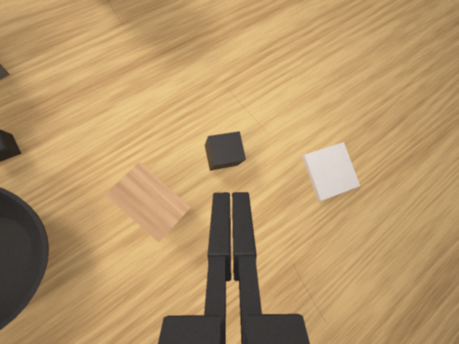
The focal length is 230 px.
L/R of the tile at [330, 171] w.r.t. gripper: right
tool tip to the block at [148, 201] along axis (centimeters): 3
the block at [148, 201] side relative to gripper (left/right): left
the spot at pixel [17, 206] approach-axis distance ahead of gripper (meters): 0.03
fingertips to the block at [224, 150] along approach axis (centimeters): 7
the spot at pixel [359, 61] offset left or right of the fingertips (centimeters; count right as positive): 15
